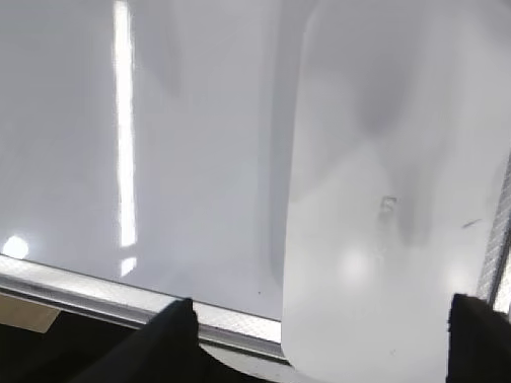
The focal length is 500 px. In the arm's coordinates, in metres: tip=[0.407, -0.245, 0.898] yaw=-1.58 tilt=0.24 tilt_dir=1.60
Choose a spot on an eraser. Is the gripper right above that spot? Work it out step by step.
Eraser: pixel (404, 203)
Going straight down, the gripper lands at: (346, 256)
Error right in the image ≈ 0.016 m
Error up in the image ≈ 0.019 m
Image right, in the arm's axes = (cos(yaw), sin(yaw)) = (cos(-1.58), sin(-1.58)) = (-0.009, -1.000)
Image up, in the arm's axes = (-sin(yaw), cos(yaw)) = (1.000, -0.009)
Move = error right * image right + error up * image up = 0.016 * (-0.009, -1.000) + 0.019 * (1.000, -0.009) = (0.019, -0.016) m
Goal = tip + move = (0.407, -0.245) + (0.019, -0.016) = (0.426, -0.261) m
Length of the move = sqrt(0.019^2 + (-0.016)^2) = 0.025 m
Lined up (within 0.02 m)? 0.025 >= 0.02, so no
